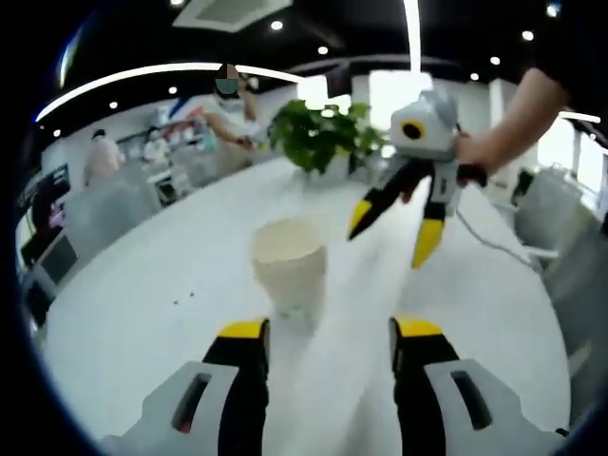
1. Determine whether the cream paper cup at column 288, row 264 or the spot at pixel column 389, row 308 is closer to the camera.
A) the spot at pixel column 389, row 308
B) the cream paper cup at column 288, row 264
B
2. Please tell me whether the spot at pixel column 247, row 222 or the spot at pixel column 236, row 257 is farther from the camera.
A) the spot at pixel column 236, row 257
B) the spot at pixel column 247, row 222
B
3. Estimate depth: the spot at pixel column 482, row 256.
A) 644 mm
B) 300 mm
B
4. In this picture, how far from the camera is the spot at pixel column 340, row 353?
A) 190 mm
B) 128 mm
A
